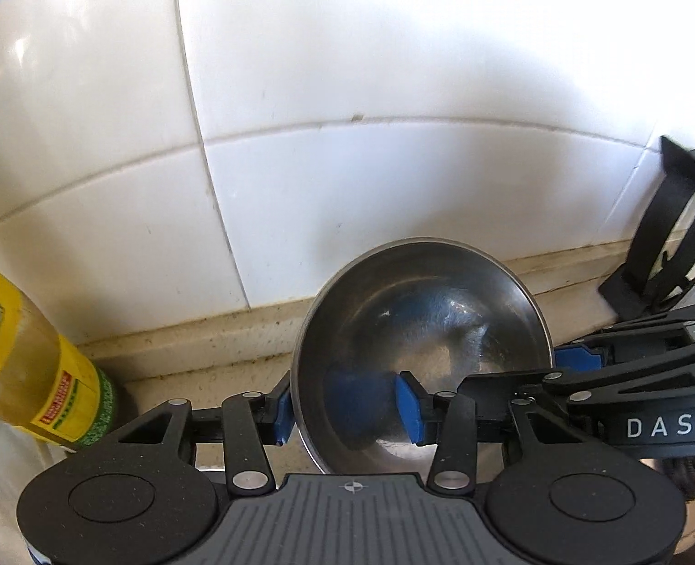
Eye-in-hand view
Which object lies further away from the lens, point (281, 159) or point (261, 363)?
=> point (261, 363)
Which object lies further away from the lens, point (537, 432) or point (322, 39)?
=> point (322, 39)
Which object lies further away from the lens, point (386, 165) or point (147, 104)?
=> point (386, 165)
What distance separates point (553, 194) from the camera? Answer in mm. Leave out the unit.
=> 215
